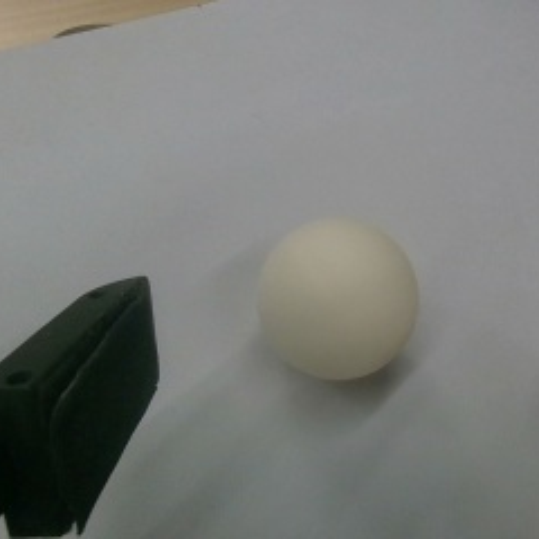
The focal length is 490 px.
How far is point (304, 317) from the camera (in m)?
0.109
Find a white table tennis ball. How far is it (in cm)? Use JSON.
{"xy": [337, 304], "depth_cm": 10.6}
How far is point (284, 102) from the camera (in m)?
0.205
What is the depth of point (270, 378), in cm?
12.9
